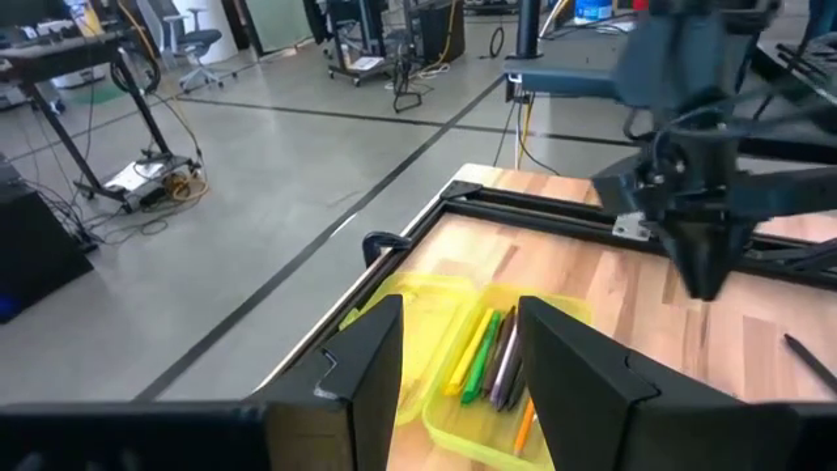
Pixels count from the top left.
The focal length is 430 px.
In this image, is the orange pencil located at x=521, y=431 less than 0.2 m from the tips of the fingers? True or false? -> False
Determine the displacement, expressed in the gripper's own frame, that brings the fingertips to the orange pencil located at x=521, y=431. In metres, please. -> Right 0.088 m, down 0.270 m and forward 0.236 m
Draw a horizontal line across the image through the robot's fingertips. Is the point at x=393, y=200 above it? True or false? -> True
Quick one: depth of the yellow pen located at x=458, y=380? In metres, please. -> 0.472 m
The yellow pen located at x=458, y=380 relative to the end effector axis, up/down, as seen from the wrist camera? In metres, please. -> Down 0.253 m
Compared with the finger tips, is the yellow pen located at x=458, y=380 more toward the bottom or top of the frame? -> Bottom
